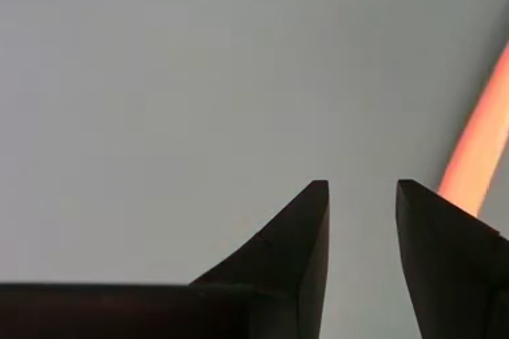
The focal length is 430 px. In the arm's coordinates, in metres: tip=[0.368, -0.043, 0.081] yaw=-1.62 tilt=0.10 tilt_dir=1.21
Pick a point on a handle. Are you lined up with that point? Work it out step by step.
Handle: at (497, 106)
Where the gripper would land: (363, 100)
Gap right in the image ≈ 0.057 m
Gap up in the image ≈ 0.001 m
Image right, in the arm's axes = (cos(yaw), sin(yaw)) = (cos(-1.62), sin(-1.62)) = (-0.049, -0.999)
Image up, in the arm's axes = (-sin(yaw), cos(yaw)) = (0.999, -0.049)
Move = gap right × image right + gap up × image up = 0.057 × (-0.049, -0.999) + 0.001 × (0.999, -0.049) = (-0.002, -0.057) m
New position = tip + move = (0.368, -0.043) + (-0.002, -0.057) = (0.366, -0.100) m
Distance to move = √((-0.002)² + (-0.057)²) = 0.057 m
Lined up (within 0.02 m)? 0.057 ≥ 0.02, so no
